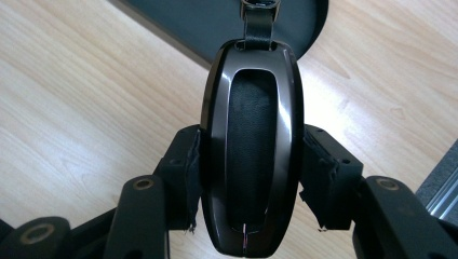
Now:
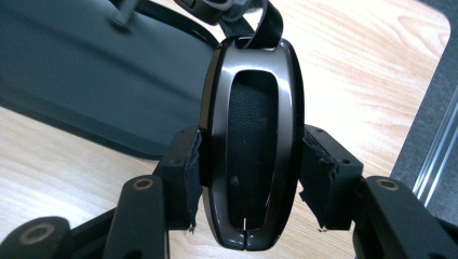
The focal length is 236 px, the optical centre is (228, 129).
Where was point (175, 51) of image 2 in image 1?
out of view
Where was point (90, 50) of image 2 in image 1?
out of view
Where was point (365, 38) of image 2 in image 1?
out of view
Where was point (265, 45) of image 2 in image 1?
moved
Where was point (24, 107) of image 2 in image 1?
[120, 0]
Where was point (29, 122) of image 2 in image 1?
[121, 15]
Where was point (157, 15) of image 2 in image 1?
out of view
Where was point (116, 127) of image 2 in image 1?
[199, 39]
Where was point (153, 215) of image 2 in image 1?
on the gripper
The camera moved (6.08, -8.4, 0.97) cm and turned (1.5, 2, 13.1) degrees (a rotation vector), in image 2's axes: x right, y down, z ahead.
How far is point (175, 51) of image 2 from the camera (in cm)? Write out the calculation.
Match in image 1: out of view, so can't triangulate
Estimated depth ≈ 26.5 cm
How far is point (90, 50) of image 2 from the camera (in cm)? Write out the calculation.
Match in image 1: out of view, so can't triangulate
Estimated depth ≈ 25.9 cm
